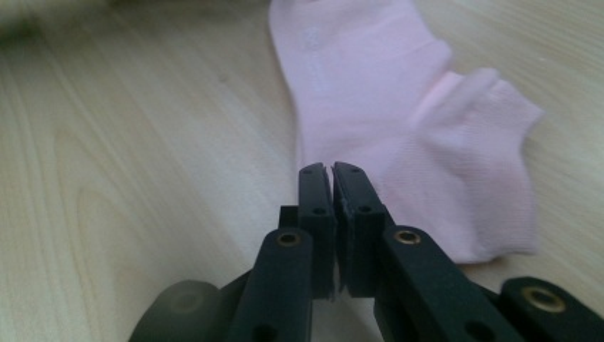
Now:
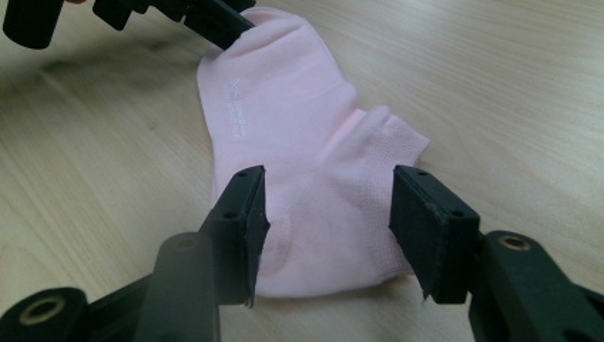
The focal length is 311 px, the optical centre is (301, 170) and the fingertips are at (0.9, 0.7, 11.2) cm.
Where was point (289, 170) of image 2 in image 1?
[378, 132]
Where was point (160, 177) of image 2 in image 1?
[234, 133]
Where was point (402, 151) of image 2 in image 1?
[511, 120]
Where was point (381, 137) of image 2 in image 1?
[486, 103]
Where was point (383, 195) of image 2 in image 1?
[493, 165]
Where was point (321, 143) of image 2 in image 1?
[412, 105]
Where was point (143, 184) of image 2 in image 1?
[217, 139]
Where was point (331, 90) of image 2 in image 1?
[421, 48]
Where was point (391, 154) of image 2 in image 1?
[497, 122]
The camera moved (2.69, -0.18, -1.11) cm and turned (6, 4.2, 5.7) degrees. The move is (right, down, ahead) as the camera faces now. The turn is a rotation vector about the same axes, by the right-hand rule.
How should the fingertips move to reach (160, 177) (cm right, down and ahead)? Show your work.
Match in image 1: (234, 133)
Lens distortion: small
Without the rotation = (234, 133) rotated by (-6, -4.2, -5.7) degrees = (208, 173)
Shift in x = 208 - 160 = 48 px
Pixels from centre = 208 - 301 = -93 px
Depth = (focal length * move right - pixels from centre * move ahead) / shift = (311 * 2.69 - (-93) * (-1.11)) / 48 = (836.59 - 103.23) / 48 = 733.36 / 48 = 15.3 cm
Right of the camera = (x - centre x) * depth / focal length = (160 - 301) * 15.3 / 311 = -6.9 cm
Down from the camera = (y - centre y) * depth / focal length = (177 - 170) * 15.3 / 311 = 0.3 cm
Offset = (right, down, depth) - fingertips = (-6.9, 0.3, 15.3) - (0.9, 0.7, 11.2) = (-7.8, -0.4, 4.1) cm
Between the fingers? no
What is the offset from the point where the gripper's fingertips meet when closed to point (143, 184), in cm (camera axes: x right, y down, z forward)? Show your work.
Match in image 1: (217, 139)
Lens distortion: small
Without the rotation = (217, 139) rotated by (-6, -4.2, -5.7) degrees = (191, 181)
Shift in x = 191 - 143 = 48 px
Pixels from centre = 191 - 301 = -110 px
Depth = (focal length * move right - pixels from centre * move ahead) / shift = (311 * 2.69 - (-110) * (-1.11)) / 48 = (836.59 - 122.1) / 48 = 714.49 / 48 = 14.9 cm
Right of the camera = (x - centre x) * depth / focal length = (143 - 301) * 14.9 / 311 = -7.6 cm
Down from the camera = (y - centre y) * depth / focal length = (184 - 170) * 14.9 / 311 = 0.7 cm
Offset = (right, down, depth) - fingertips = (-7.6, 0.7, 14.9) - (0.9, 0.7, 11.2) = (-8.5, 0.0, 3.7) cm
Between the fingers? no
